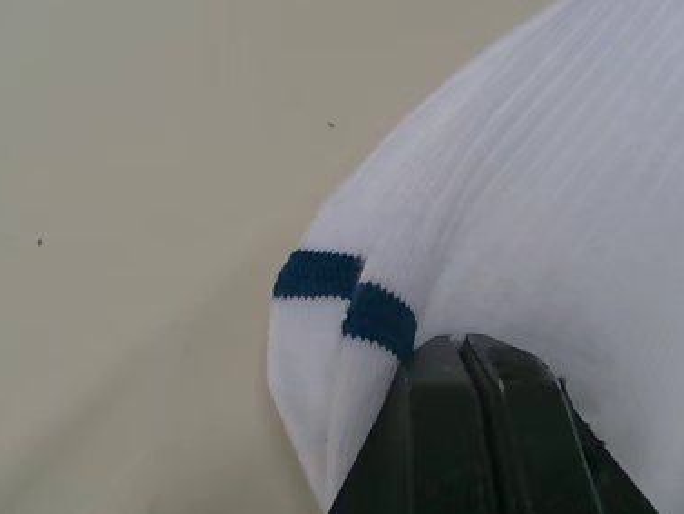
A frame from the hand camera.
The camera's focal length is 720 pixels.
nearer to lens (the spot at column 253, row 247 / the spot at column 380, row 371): spot at column 380, row 371
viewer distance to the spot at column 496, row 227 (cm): 10
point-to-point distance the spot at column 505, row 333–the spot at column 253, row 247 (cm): 4
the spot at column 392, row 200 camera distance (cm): 10
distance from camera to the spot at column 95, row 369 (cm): 11
